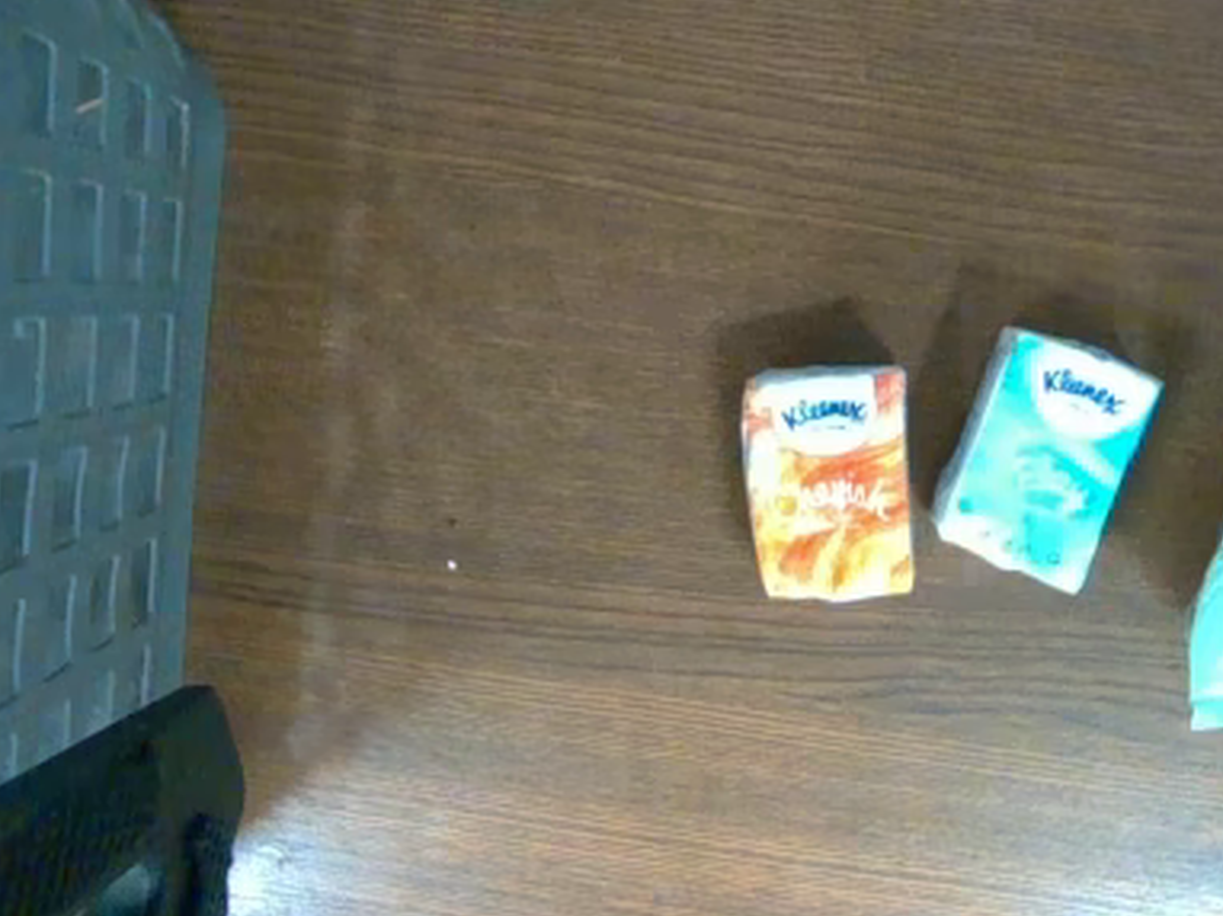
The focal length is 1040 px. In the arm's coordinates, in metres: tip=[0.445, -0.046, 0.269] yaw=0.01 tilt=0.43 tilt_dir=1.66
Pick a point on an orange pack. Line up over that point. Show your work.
Orange pack: at (824, 414)
Going straight down, the gripper lands at: (786, 454)
Gap right in the picture ≈ 0.012 m
Gap up in the picture ≈ 0.014 m
Picture right, in the arm's axes = (cos(yaw), sin(yaw)) = (cos(0.01), sin(0.01)) = (1.000, 0.010)
Picture up, in the arm's axes = (-sin(yaw), cos(yaw)) = (-0.010, 1.000)
Move = gap right × picture right + gap up × picture up = 0.012 × (1.000, 0.010) + 0.014 × (-0.010, 1.000) = (0.012, 0.014) m
Goal = tip + move = (0.445, -0.046) + (0.012, 0.014) = (0.457, -0.032) m
Length of the move = √(0.012² + 0.014²) = 0.018 m
Lined up before moving (within 0.02 m)? 0.018 < 0.02, so yes
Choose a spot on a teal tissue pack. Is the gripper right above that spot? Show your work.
Teal tissue pack: at (1064, 401)
Going straight down, the gripper lands at: (786, 454)
Gap right in the picture ≈ 0.090 m
Gap up in the picture ≈ 0.019 m
Picture right, in the arm's axes = (cos(yaw), sin(yaw)) = (cos(0.01), sin(0.01)) = (1.000, 0.010)
Picture up, in the arm's axes = (-sin(yaw), cos(yaw)) = (-0.010, 1.000)
Move = gap right × picture right + gap up × picture up = 0.090 × (1.000, 0.010) + 0.019 × (-0.010, 1.000) = (0.090, 0.020) m
Goal = tip + move = (0.445, -0.046) + (0.090, 0.020) = (0.535, -0.026) m
Length of the move = √(0.090² + 0.020²) = 0.092 m
Lined up (within 0.02 m)? 0.092 ≥ 0.02, so no
